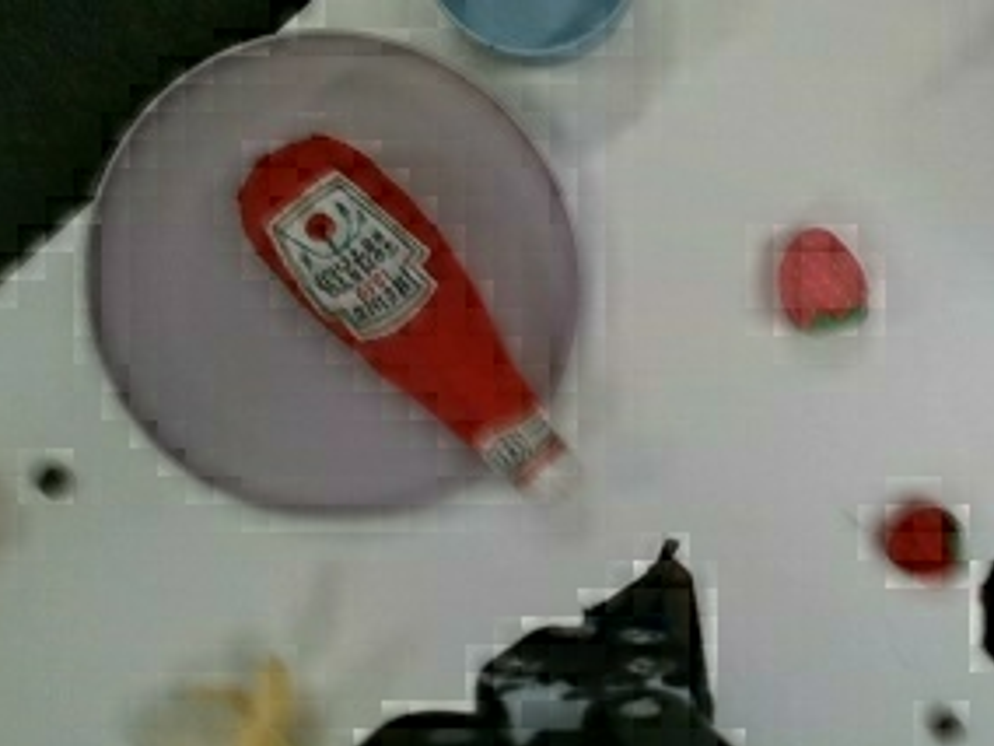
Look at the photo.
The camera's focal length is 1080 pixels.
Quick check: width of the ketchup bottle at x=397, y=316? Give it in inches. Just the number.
2.6
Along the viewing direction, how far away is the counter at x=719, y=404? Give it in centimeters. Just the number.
55.2
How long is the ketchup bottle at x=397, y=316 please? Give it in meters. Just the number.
0.212
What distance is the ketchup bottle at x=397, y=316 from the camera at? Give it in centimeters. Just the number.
51.1
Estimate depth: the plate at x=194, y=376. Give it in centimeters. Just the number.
54.4
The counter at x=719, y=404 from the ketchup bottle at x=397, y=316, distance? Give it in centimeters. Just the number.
16.6
